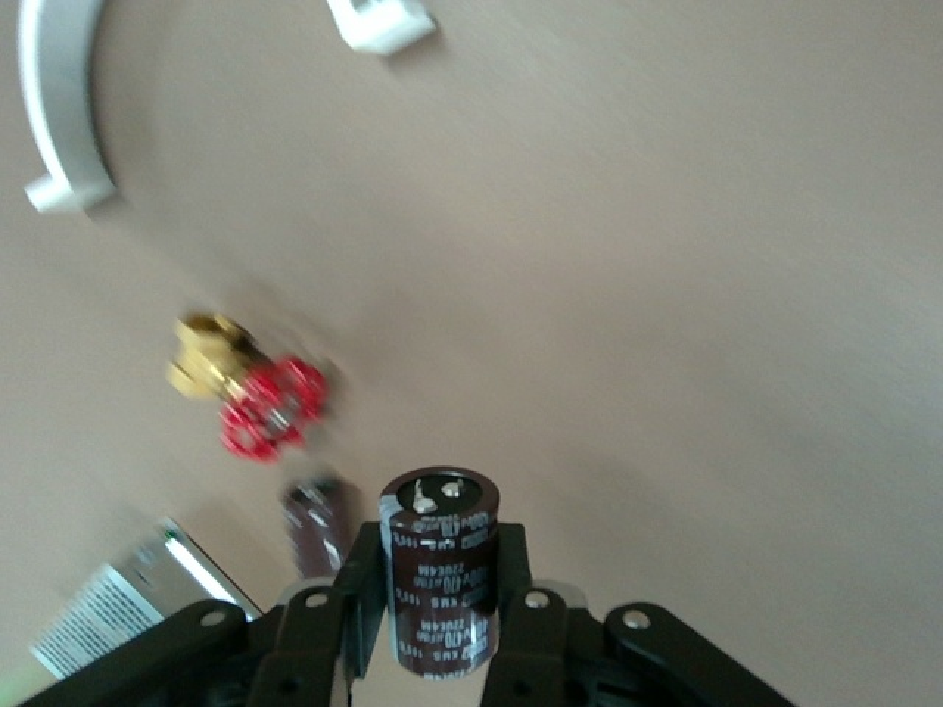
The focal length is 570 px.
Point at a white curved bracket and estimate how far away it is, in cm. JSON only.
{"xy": [372, 25], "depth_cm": 19.9}
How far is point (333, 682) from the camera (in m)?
0.09
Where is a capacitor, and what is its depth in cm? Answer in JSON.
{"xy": [436, 508], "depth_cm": 14.0}
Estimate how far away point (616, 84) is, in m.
0.21
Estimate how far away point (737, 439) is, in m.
0.23
